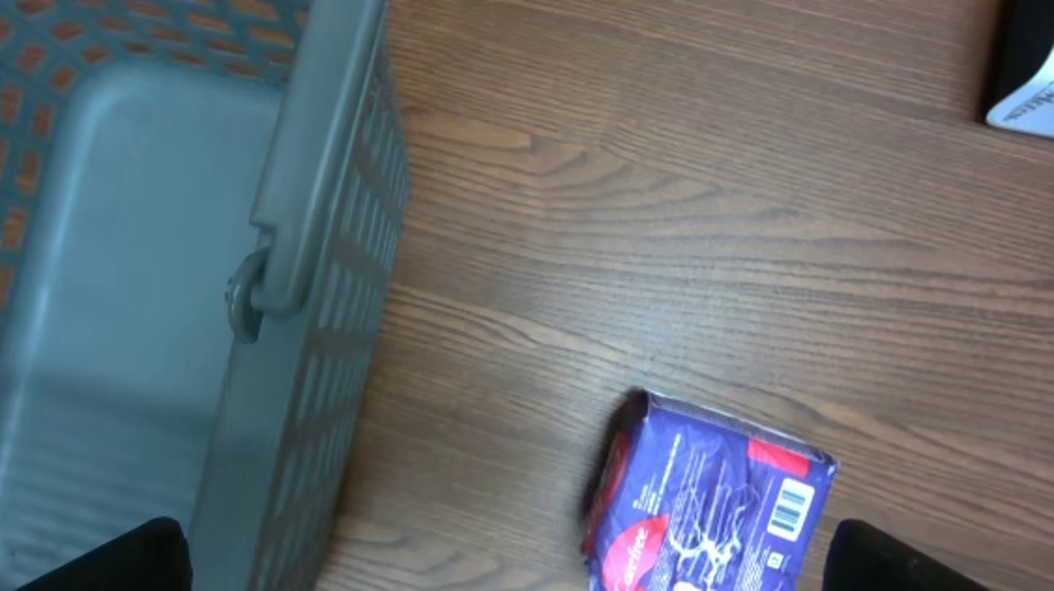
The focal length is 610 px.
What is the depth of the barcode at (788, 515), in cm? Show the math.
Actual span ≈ 3.3 cm
Opposite edges: (781, 538), (800, 483)
Span in the image = √((800 − 781)² + (538 − 483)²) = 58 px
Distance = focal length × actual span / span in the image = 610 × 3.3 / 58 = 34.7 cm
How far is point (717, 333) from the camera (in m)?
0.408
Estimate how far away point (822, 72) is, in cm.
41.2
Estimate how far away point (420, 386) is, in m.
0.413
